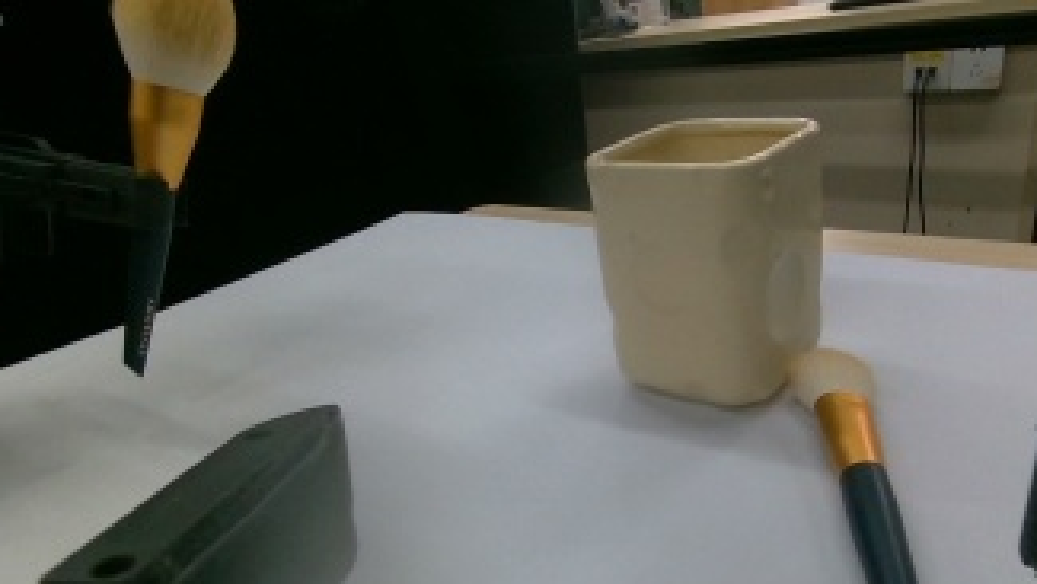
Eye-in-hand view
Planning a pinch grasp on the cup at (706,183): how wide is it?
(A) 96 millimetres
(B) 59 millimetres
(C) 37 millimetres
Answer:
(A)
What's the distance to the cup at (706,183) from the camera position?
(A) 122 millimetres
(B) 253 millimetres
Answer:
(B)
